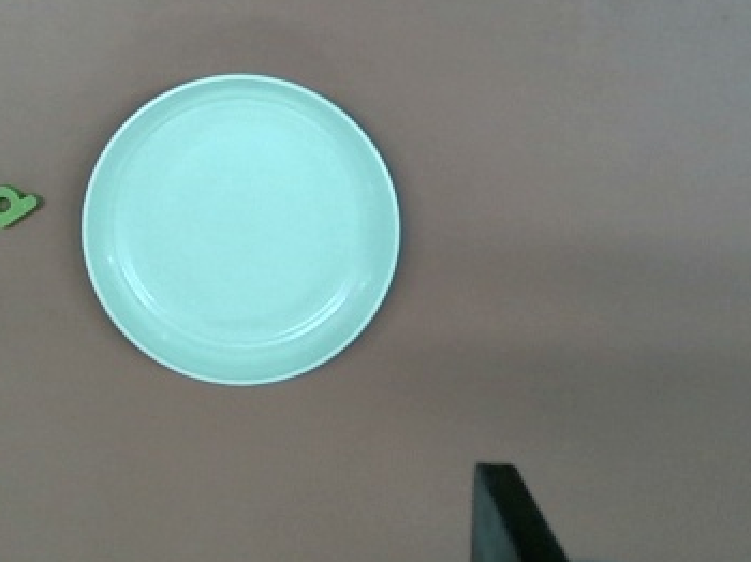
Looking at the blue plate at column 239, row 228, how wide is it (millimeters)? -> approximately 198 millimeters
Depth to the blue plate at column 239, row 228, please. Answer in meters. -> approximately 0.544 meters
